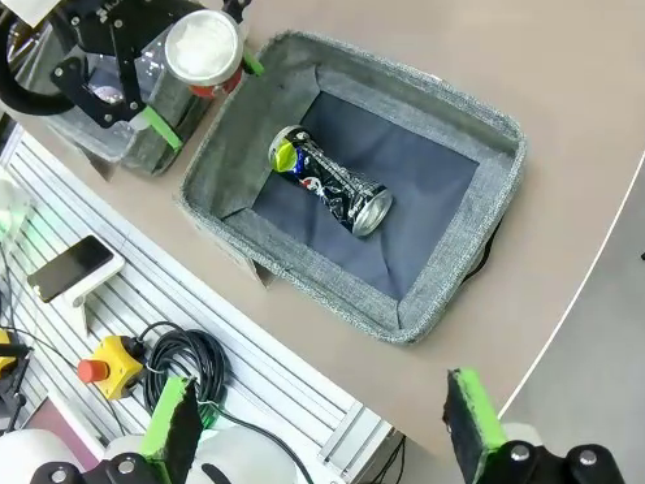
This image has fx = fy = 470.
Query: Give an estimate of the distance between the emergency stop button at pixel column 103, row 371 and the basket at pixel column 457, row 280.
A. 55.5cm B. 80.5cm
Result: A.
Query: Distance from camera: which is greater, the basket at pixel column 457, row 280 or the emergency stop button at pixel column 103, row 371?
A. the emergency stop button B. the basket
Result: A.
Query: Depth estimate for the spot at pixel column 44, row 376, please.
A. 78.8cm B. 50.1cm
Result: A.
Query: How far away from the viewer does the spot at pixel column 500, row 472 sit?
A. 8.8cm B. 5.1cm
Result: A.
